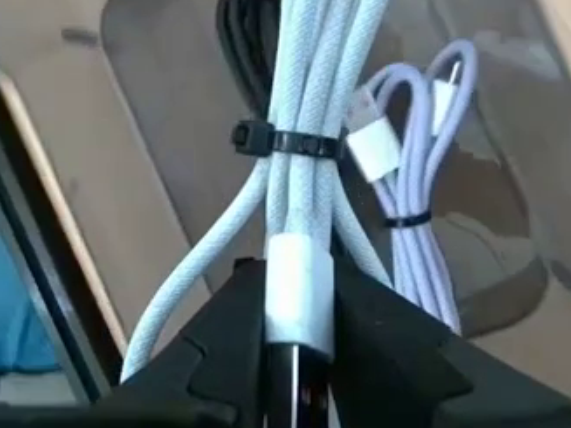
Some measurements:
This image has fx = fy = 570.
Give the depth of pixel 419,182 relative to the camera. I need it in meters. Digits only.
0.172
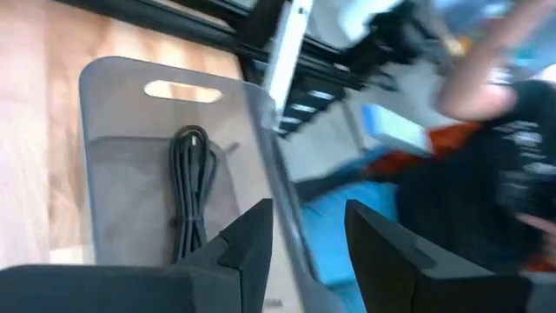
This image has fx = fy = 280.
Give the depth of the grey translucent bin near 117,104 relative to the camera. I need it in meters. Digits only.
0.202
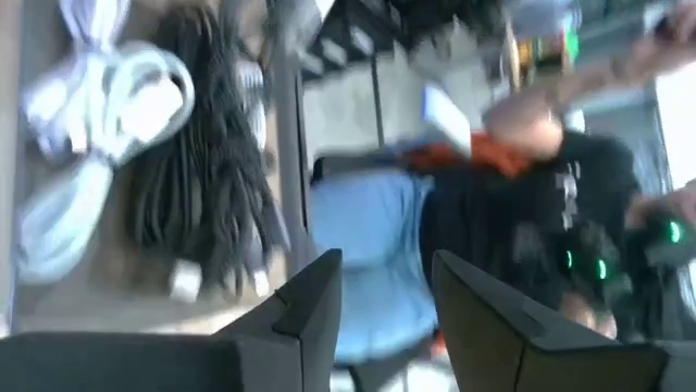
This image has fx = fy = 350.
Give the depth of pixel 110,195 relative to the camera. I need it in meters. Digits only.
0.183
